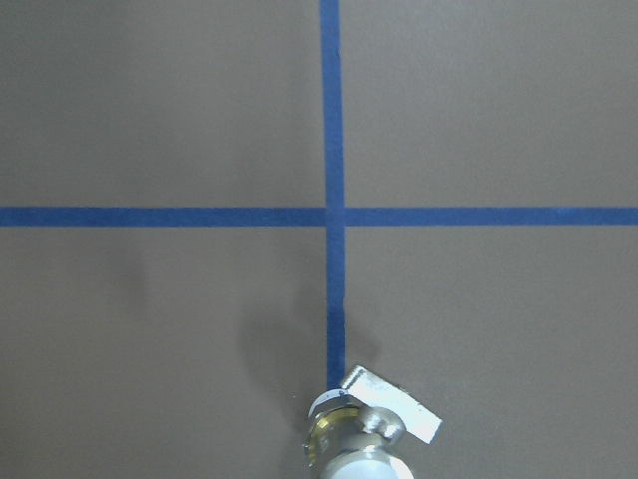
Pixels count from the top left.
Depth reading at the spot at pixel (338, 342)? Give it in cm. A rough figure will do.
25
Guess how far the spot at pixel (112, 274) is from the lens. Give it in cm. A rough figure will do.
24
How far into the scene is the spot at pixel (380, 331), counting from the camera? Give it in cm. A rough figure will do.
25
